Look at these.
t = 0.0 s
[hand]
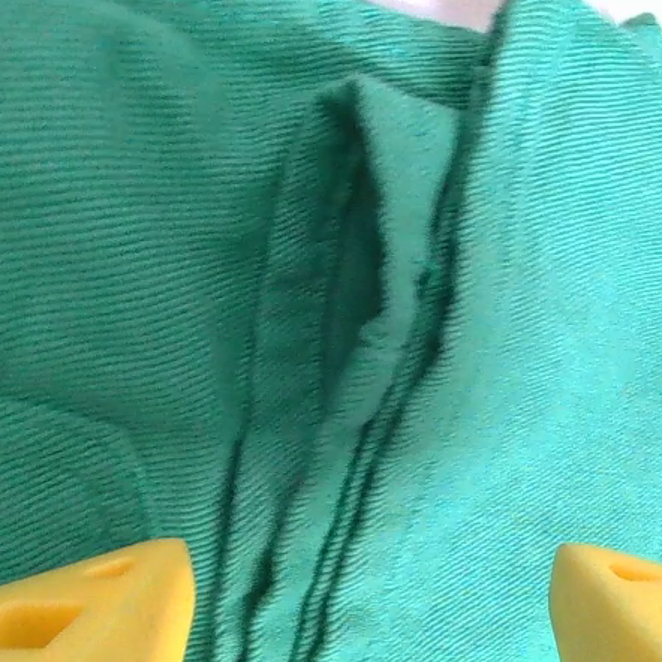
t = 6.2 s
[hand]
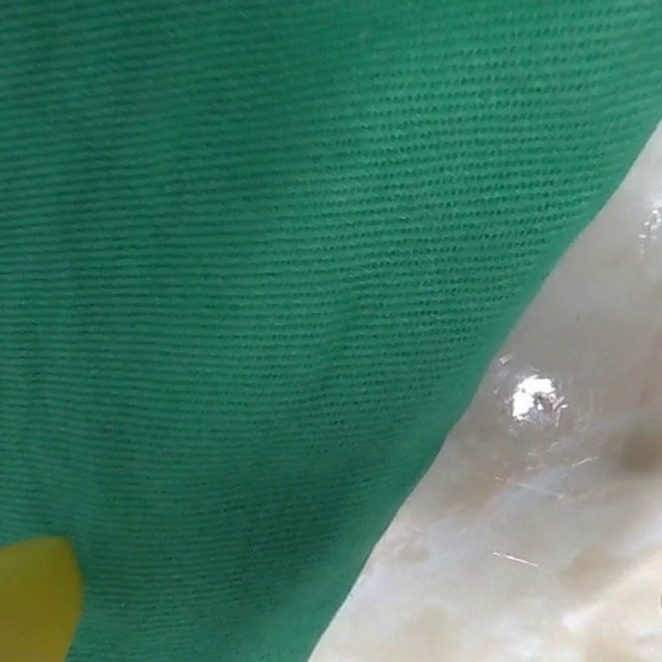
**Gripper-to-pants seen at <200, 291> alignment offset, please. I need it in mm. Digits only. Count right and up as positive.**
-27, +41

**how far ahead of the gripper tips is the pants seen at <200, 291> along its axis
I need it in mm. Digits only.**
16

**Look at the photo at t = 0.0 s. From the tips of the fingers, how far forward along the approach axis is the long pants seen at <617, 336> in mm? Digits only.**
77

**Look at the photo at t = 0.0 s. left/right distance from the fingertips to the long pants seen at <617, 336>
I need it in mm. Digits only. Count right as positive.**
+67

